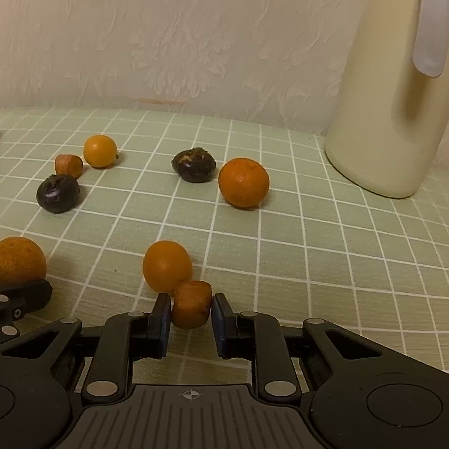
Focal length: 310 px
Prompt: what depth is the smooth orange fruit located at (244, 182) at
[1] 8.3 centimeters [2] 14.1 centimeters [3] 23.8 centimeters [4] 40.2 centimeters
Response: [3] 23.8 centimeters

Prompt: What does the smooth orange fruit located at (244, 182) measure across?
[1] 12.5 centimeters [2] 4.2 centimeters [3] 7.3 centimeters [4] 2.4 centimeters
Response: [2] 4.2 centimeters

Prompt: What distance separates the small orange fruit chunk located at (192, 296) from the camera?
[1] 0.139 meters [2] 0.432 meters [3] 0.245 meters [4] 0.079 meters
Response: [1] 0.139 meters

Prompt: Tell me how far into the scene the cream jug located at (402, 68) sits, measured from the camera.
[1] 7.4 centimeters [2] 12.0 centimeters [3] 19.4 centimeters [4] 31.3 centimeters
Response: [3] 19.4 centimeters

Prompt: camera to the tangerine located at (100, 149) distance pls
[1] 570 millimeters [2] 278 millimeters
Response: [2] 278 millimeters

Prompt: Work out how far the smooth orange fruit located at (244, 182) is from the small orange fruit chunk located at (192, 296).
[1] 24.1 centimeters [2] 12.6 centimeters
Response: [2] 12.6 centimeters

